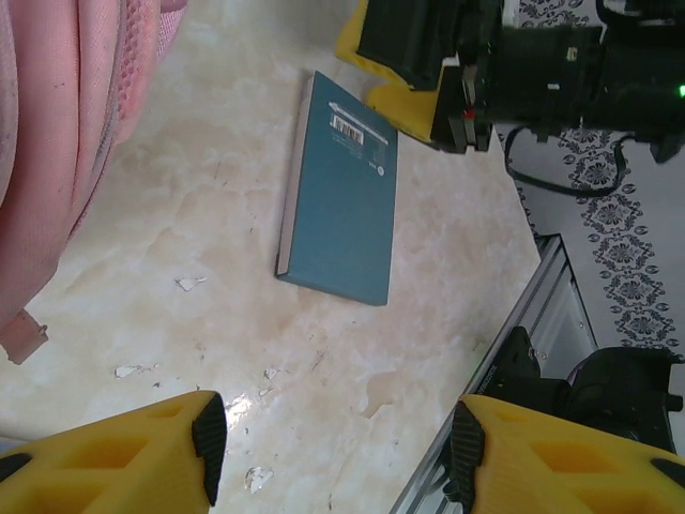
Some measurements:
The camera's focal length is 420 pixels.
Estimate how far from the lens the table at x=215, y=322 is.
Looks like 23.0cm.
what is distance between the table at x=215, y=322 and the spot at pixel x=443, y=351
Best guess: 22.1cm.
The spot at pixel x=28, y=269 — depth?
Approximately 12.7cm.
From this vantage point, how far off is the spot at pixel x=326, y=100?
Roughly 29.4cm from the viewpoint.
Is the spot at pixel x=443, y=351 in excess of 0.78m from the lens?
No
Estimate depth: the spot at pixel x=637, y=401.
The spot at pixel x=637, y=401 sits about 30.1cm away.
